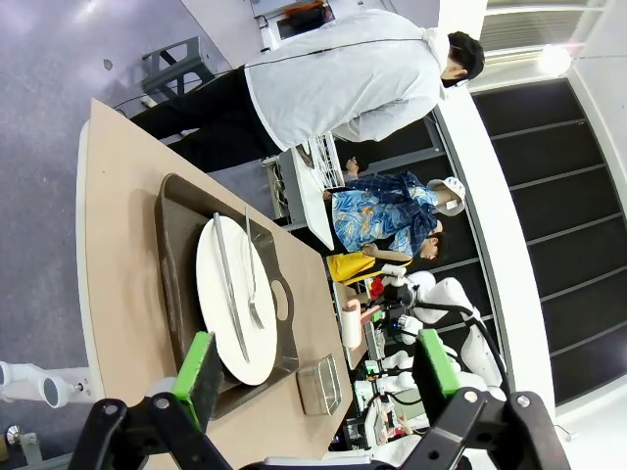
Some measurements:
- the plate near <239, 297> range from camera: 20.7 inches
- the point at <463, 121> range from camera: 175.2 inches
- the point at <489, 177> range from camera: 167.8 inches
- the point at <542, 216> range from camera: 156.9 inches
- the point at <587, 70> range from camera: 142.6 inches
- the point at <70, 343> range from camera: 40.3 inches
